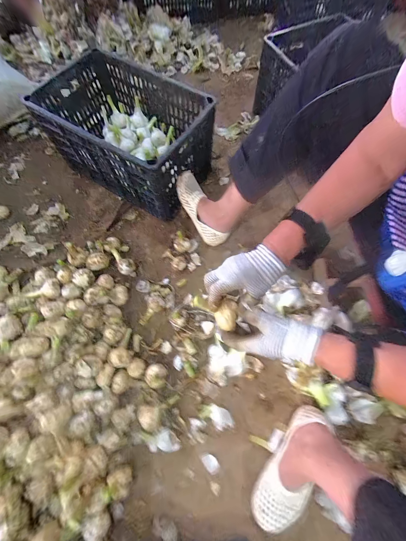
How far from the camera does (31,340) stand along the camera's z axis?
47.3cm

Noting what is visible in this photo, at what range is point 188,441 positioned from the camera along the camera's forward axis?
469mm

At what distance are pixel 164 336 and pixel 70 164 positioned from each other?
64.4 cm

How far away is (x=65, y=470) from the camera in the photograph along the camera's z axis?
0.406 m

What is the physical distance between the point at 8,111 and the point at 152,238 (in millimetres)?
689

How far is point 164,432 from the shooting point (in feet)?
1.574

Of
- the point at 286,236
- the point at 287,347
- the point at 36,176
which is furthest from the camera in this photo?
the point at 36,176

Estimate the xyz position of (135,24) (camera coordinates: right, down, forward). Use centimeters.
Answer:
(-29.5, -107.2, 89.8)

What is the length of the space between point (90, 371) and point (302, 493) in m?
0.497

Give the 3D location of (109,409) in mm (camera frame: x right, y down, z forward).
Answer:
(-215, 319, 474)

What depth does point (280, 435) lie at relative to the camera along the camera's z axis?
46.7 centimetres

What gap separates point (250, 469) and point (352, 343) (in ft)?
1.288

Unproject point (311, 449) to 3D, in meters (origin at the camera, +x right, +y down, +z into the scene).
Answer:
(0.195, 0.321, 0.370)

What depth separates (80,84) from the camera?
2.029ft

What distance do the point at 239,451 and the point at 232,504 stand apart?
0.092 metres

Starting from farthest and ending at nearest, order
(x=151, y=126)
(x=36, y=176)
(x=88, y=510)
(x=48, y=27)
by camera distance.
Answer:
(x=48, y=27) → (x=36, y=176) → (x=151, y=126) → (x=88, y=510)

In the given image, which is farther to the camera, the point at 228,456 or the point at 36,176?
the point at 36,176

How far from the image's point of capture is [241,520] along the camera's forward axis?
42.0 centimetres

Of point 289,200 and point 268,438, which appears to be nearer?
point 268,438

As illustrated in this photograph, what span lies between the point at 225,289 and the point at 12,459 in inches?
21.68

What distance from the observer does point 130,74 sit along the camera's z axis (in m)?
0.610

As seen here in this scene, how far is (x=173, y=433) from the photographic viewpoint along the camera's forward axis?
0.476 metres
